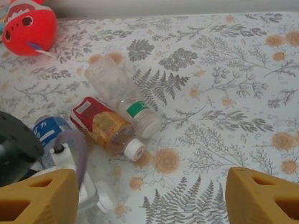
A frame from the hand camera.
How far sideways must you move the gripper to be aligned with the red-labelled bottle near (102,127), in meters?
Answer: left by 0.074 m
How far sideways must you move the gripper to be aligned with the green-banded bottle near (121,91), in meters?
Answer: left by 0.050 m
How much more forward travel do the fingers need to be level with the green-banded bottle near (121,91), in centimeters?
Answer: 35.3 cm
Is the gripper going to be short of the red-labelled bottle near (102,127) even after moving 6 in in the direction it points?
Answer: yes
